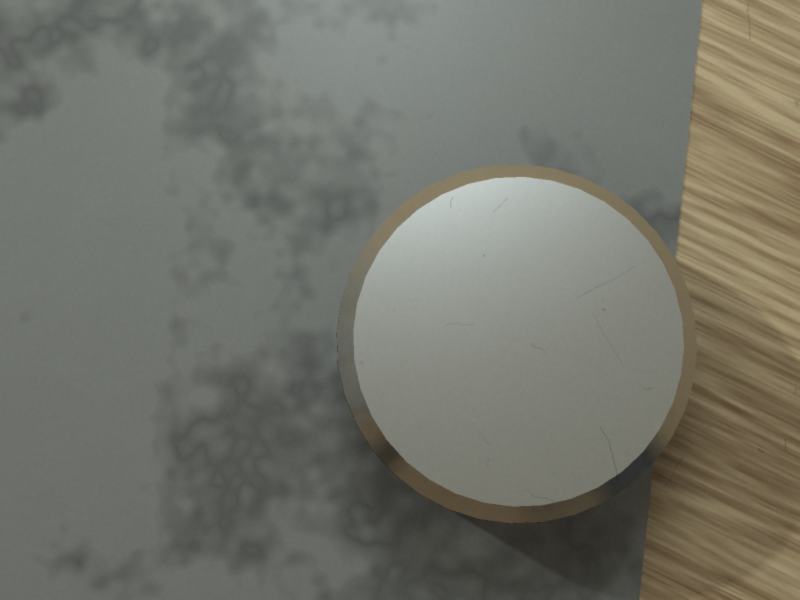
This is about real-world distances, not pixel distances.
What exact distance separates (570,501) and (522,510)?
0.037 ft

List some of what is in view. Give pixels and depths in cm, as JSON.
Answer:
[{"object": "can", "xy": [516, 343], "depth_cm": 28.7}]

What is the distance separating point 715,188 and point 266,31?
127 mm

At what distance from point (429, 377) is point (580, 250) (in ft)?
0.152

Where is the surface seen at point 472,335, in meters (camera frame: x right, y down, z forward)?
(0.017, 0.008, 0.287)

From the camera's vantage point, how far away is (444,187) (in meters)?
0.293

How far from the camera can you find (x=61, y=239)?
1.066 ft

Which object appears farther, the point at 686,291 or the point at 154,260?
the point at 154,260

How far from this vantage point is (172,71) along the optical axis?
0.331m

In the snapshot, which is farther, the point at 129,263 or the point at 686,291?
the point at 129,263

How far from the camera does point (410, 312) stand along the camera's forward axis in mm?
287

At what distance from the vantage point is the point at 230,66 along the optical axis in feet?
1.085

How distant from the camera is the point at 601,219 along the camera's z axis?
0.953 ft

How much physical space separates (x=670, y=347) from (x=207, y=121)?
0.443ft

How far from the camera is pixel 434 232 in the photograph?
290 millimetres

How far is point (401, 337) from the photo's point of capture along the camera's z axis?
28.7 centimetres

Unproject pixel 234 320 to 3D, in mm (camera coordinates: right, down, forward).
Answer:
(-43, 5, 322)
